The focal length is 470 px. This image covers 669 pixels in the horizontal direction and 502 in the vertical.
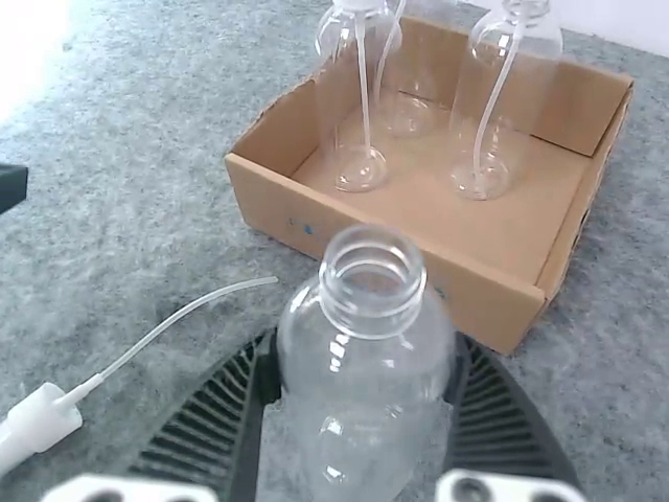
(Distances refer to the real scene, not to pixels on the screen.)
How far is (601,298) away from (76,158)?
12.81 inches

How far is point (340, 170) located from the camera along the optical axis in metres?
0.294

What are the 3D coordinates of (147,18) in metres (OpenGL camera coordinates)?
(-0.171, 0.203, -0.411)

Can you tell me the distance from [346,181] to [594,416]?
17.9 cm

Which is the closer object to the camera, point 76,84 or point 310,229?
point 310,229

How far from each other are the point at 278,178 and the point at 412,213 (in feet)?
0.305

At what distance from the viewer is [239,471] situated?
3.31 inches

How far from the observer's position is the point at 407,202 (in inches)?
11.08

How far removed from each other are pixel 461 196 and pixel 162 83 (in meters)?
0.238

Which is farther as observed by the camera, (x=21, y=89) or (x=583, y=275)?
(x=21, y=89)

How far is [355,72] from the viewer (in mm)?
231

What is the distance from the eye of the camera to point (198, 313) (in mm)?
240

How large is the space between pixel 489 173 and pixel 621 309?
104 millimetres

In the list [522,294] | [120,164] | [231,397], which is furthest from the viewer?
[120,164]

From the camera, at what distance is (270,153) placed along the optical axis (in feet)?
0.856

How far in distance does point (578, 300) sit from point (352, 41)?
17.1cm

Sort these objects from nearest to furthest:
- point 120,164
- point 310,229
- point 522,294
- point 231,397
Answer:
1. point 231,397
2. point 522,294
3. point 310,229
4. point 120,164

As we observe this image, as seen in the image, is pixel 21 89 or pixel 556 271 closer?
pixel 556 271

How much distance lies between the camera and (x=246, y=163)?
0.222 metres

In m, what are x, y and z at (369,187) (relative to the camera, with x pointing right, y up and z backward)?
(0.015, 0.039, -0.286)

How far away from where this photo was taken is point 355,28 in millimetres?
211

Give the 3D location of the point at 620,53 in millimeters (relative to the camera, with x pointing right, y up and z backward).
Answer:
(219, 157, -374)

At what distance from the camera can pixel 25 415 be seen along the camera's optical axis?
0.637ft
